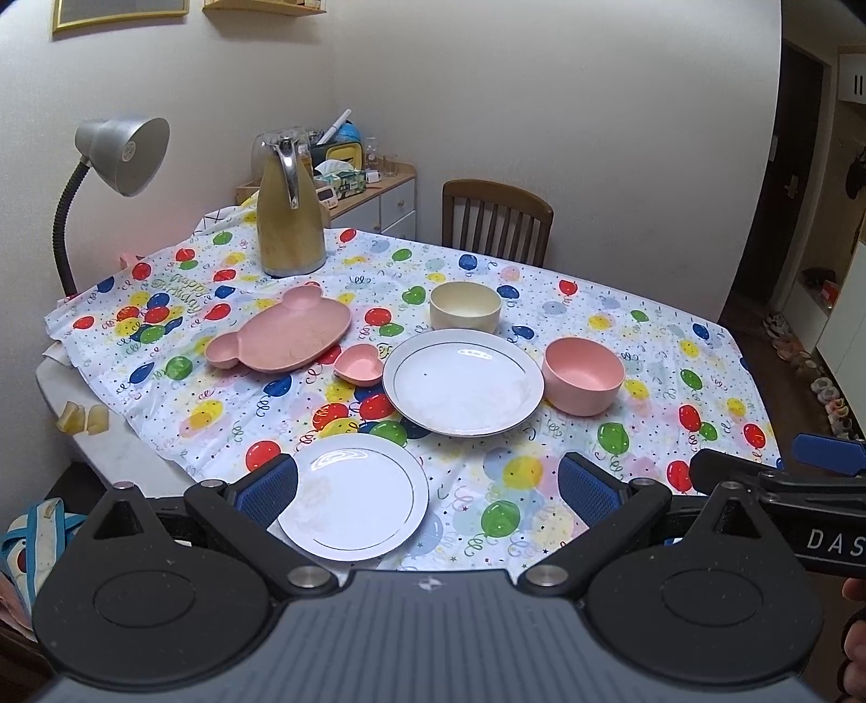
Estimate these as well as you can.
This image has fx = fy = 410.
If the small white plate at (354, 498) were picked up and set down at the wooden chair at (496, 219), which way would it have moved across the image: left or right?

Right.

In image coordinates, is the small white plate at (354, 498) located right or left of the grey desk lamp at (116, 156)?

Right.

Depth from the camera, the wooden chair at (496, 219) as reference: is the tall yellow thermos jug at (289, 216) closer or farther?

Closer.

From the tall yellow thermos jug at (289, 216), is the small pink heart dish at (359, 365) down or up in the frame?

Down.

When the large white plate at (463, 382) is moved to the grey desk lamp at (116, 156), does it go right or left in the photo?

Left.

If the grey desk lamp at (116, 156) stays put, which way does the pink bear-shaped plate at (281, 337) go to reach it, right or left?

Left.

Up or down in the image: which way must the small white plate at (354, 498) move to reach the large white plate at (463, 382)?

Up.

